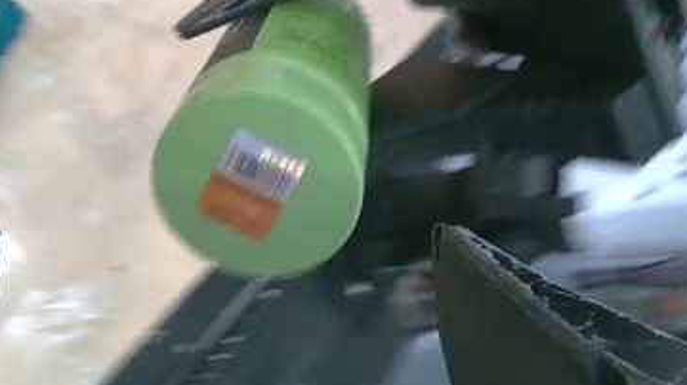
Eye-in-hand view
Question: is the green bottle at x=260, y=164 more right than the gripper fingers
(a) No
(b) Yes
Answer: (b)

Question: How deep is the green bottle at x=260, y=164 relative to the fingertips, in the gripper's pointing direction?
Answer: 21 mm

